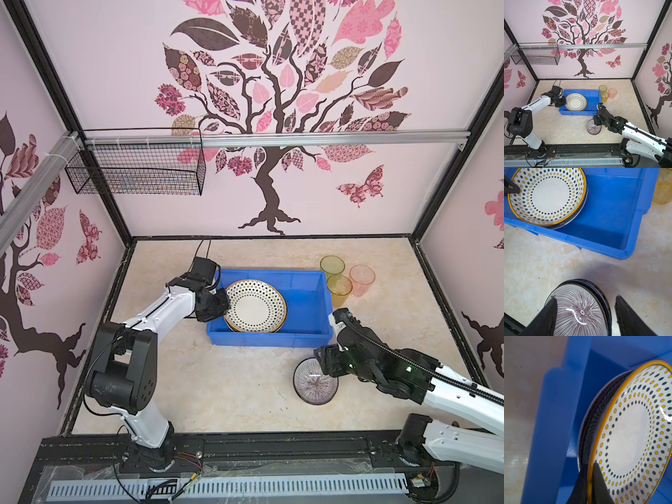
Query: Gripper needs to go left or right to reach the dotted-rim plate @ 548,195?
Result: Left.
Query: Is it an upward or downward move in the gripper's image to point at the dotted-rim plate @ 548,195?
Result: Up.
Query: Looking at the image, does the purple-striped bowl @ 579,313 sit to the right of the end effector?
Result: No.
Query: Report the distance the purple-striped bowl @ 579,313 lies ahead of the fingertips along the gripper's heading.
Result: 4.5 centimeters.
Query: Which way in the onboard image, up or down, gets the tool pointing at the purple-striped bowl @ 579,313?
Result: Down.
Query: How much reach is still needed along the approach axis to get level with the dotted-rim plate @ 548,195?
Result: 25.1 centimeters.
